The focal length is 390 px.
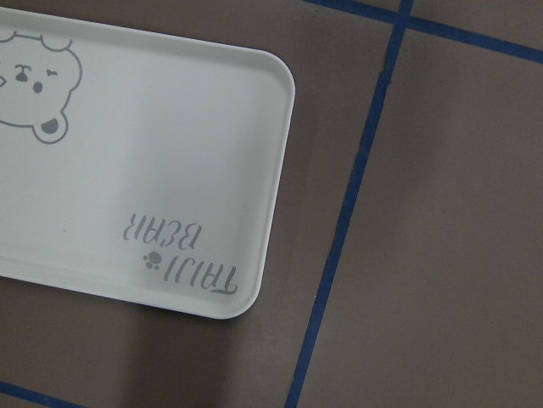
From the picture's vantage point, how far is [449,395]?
0.333 m

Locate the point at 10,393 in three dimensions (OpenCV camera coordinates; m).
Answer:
(-0.232, 0.169, 0.346)

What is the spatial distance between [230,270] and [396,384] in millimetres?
172

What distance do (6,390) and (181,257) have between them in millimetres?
199

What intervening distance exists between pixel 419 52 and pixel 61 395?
426mm

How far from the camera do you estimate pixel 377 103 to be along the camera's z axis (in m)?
0.325

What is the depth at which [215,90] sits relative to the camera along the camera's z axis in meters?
0.329

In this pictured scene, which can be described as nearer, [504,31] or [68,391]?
[504,31]

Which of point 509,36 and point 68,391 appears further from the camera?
point 68,391

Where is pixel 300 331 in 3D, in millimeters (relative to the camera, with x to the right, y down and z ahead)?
(24, 110, 335)

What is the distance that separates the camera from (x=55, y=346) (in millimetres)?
343

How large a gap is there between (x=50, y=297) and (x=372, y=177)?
297 millimetres

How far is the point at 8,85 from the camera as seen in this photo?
1.100 ft

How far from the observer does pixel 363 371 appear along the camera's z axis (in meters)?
0.335

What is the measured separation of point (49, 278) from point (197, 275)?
12.7cm

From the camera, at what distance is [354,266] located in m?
0.332

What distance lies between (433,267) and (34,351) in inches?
13.93

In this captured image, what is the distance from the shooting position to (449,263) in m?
0.329

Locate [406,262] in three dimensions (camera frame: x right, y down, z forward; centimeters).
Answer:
(11.3, 5.0, 33.0)

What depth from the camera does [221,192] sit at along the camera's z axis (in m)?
0.333
